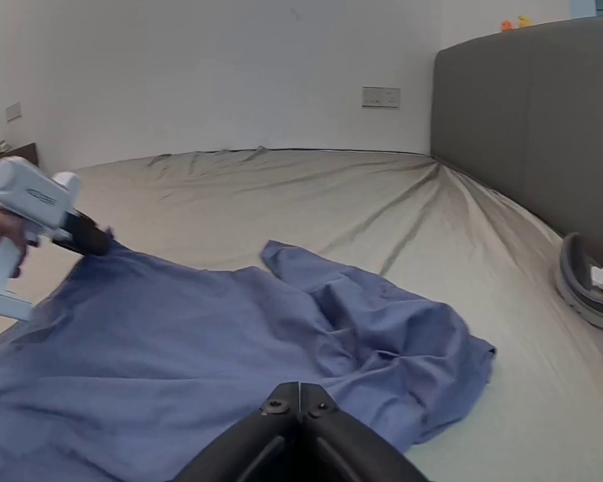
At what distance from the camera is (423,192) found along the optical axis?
2.512 feet

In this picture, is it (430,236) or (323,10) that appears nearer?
(430,236)

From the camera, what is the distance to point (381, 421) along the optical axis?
0.581 feet

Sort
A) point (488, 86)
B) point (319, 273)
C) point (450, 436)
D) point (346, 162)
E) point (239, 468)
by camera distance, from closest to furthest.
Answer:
point (239, 468) < point (450, 436) < point (319, 273) < point (488, 86) < point (346, 162)

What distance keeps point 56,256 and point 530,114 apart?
114.1 cm

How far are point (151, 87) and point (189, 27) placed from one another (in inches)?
13.70

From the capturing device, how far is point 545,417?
19.1 centimetres

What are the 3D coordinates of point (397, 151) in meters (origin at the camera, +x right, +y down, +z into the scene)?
(0.457, -0.435, 1.373)

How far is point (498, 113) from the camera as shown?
0.727 metres

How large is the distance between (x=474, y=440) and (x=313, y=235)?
41.4cm

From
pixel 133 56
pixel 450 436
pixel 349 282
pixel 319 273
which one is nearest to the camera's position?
pixel 450 436

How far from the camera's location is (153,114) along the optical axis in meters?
1.325

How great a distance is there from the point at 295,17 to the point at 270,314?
4.396ft

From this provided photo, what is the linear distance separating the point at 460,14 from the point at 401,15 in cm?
27.5

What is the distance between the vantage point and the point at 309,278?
39.2 centimetres

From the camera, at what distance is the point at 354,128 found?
134.4cm

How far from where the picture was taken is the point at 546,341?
0.275 meters

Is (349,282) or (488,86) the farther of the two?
(488,86)

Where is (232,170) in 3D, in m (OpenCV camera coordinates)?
(-0.236, -0.246, 1.015)

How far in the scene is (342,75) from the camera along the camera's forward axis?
1.237m

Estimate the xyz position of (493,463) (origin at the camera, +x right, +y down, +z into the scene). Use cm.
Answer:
(15.7, 17.7, 16.8)

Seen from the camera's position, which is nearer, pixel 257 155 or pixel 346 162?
pixel 346 162

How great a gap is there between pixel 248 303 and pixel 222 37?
1.331 m
